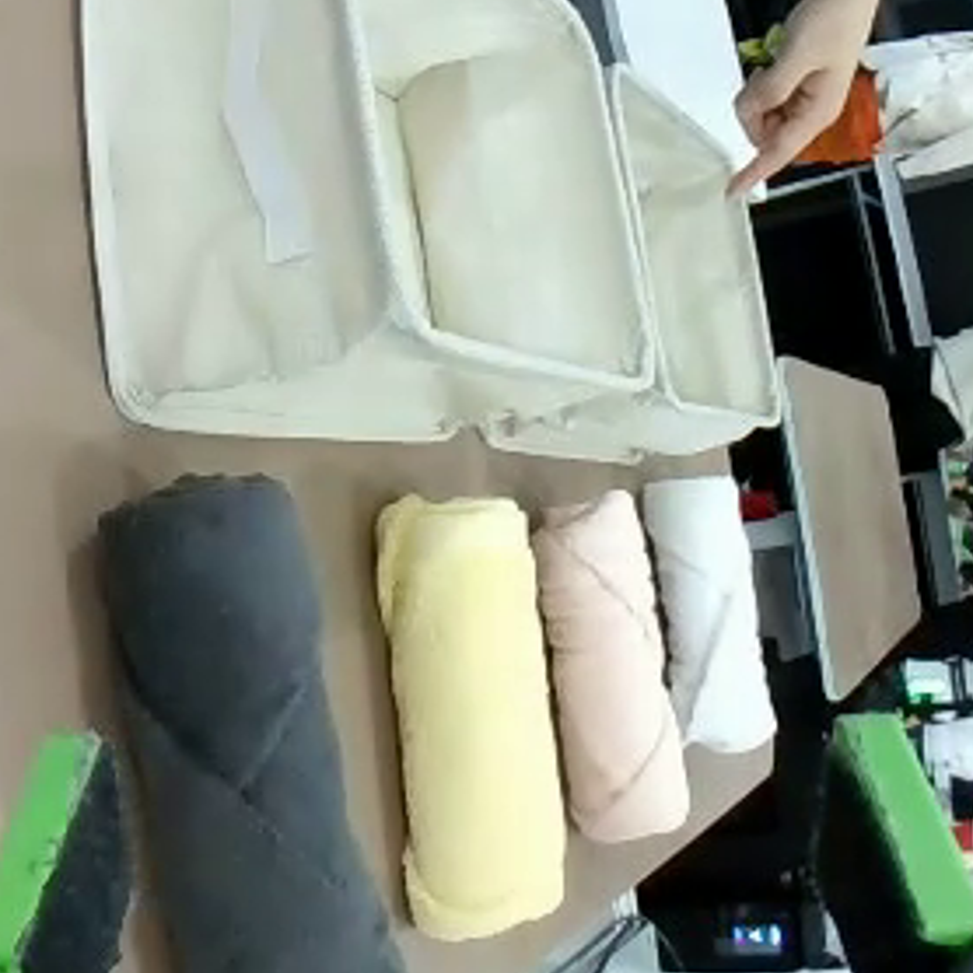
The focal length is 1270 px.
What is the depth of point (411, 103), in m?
0.72
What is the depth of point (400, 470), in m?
0.67
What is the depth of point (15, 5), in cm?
47.0
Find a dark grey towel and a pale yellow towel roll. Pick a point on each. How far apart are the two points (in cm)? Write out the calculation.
Dark grey towel: at (274, 918), depth ≈ 40.8 cm
Pale yellow towel roll: at (484, 855), depth ≈ 56.8 cm
Gap in the image plane ≈ 8.3 cm
Depth gap = 56.8 − 40.8 = 16.0 cm
Straight-line distance = √(gap in the image plane² + depth gap²) = √(8.3² + 16.0²) = 18.0 cm
